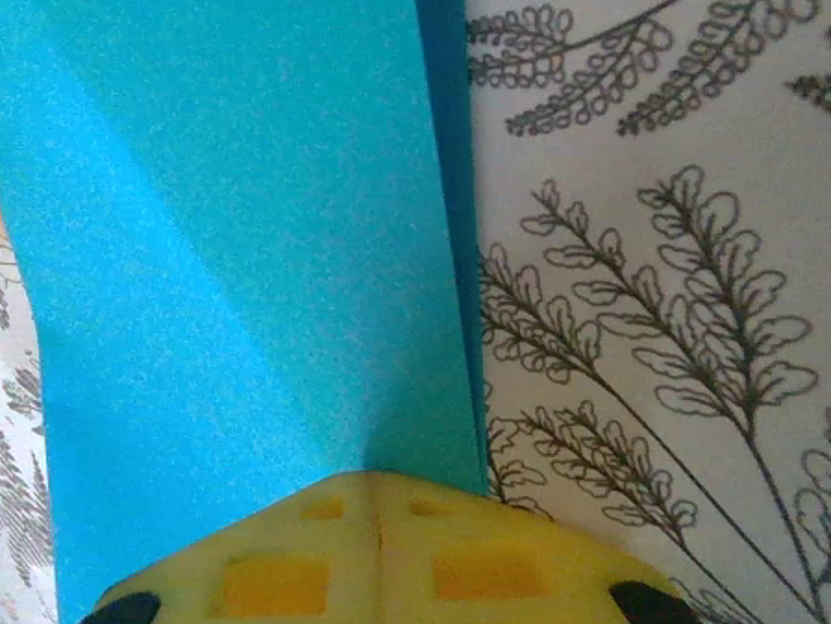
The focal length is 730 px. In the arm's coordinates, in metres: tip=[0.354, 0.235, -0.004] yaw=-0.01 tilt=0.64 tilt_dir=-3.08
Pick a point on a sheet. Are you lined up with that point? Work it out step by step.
Sheet: at (186, 119)
Spot straight below the gripper: (386, 504)
Gap right in the picture ≈ -0.027 m
Gap up in the picture ≈ 0.048 m
Picture right, in the arm's axes = (cos(yaw), sin(yaw)) = (cos(-0.01), sin(-0.01)) = (1.000, -0.010)
Picture up, in the arm's axes = (-sin(yaw), cos(yaw)) = (0.010, 1.000)
Move = gap right · picture right + gap up · picture up = -0.027 · (1.000, -0.010) + 0.048 · (0.010, 1.000) = (-0.027, 0.048) m
Goal = tip + move = (0.354, 0.235) + (-0.027, 0.048) = (0.327, 0.283) m
Length of the move = √((-0.027)² + 0.048²) = 0.055 m
Lined up (within 0.02 m)? 0.055 ≥ 0.02, so no
